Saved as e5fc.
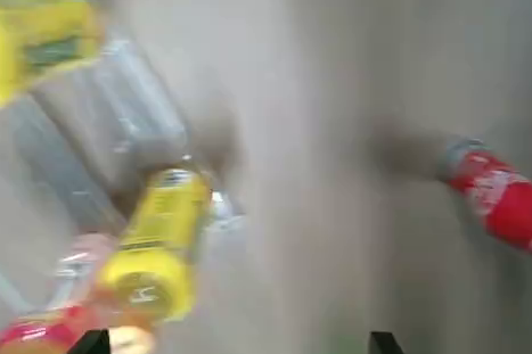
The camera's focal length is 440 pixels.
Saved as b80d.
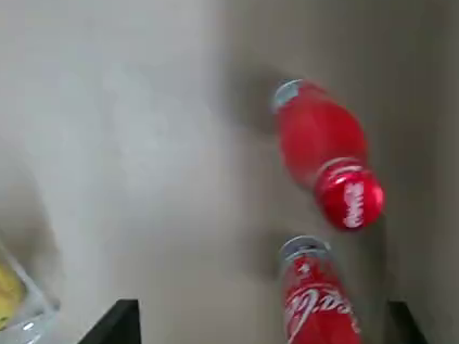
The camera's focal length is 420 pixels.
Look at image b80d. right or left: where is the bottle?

Right.

